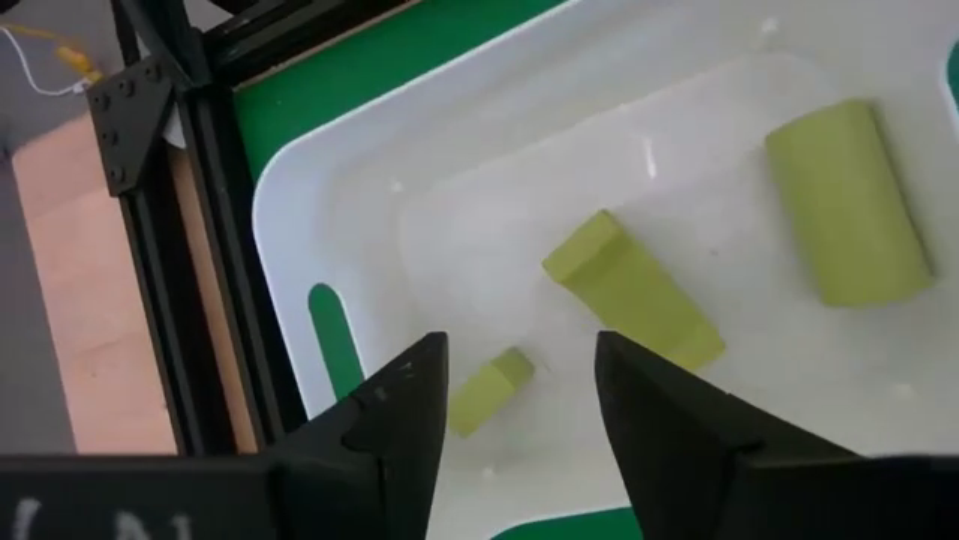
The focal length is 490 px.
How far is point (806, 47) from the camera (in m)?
0.16
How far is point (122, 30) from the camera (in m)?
0.26
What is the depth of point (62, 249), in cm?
30.7
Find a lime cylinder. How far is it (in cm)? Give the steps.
Pixel: (833, 177)
Edges: (811, 112), (879, 303)
Apparent size = √((879 − 811)² + (303 − 112)²) = 203 px
Physical size ≈ 6.2 cm
Distance = focal length × physical size / apparent size = 490 × 6.2 / 203 = 15.0 cm
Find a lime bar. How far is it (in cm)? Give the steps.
Pixel: (601, 264)
Edges: (571, 235), (698, 367)
Apparent size = √((698 − 571)² + (367 − 235)²) = 183 px
Physical size ≈ 6.2 cm
Distance = focal length × physical size / apparent size = 490 × 6.2 / 183 = 16.6 cm
